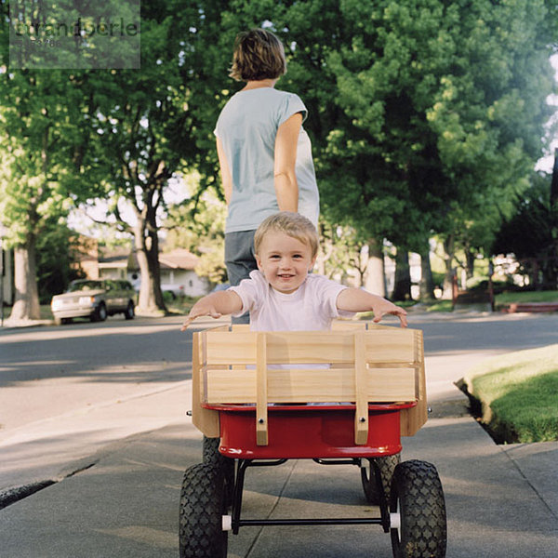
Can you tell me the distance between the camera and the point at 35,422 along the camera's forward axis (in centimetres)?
732

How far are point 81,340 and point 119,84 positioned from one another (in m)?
15.6

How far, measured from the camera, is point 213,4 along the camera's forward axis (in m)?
30.7

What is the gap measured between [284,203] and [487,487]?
188 centimetres

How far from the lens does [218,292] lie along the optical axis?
3453 millimetres

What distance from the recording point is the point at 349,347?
9.87 feet

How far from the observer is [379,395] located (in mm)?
3012

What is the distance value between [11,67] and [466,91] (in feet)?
48.9

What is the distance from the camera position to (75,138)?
28.3 meters

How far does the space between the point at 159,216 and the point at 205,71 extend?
12553 millimetres

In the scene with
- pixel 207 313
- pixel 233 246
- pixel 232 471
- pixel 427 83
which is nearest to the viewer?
pixel 207 313

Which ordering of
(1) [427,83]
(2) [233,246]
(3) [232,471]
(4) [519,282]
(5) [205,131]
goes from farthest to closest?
(4) [519,282]
(5) [205,131]
(1) [427,83]
(2) [233,246]
(3) [232,471]

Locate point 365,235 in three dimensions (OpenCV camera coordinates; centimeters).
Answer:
(312, -155, 2934)

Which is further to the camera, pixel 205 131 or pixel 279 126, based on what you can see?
pixel 205 131

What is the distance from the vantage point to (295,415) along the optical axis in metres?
3.02

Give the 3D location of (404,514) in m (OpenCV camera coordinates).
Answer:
(0.45, 0.85, 2.97)

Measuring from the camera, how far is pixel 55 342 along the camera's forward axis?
17578mm

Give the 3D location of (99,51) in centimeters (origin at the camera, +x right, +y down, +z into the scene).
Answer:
(-633, -804, 2894)

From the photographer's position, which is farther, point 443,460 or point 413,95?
point 413,95

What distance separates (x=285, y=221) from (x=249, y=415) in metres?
0.94

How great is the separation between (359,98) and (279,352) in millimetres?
23890

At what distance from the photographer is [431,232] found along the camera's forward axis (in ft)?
105
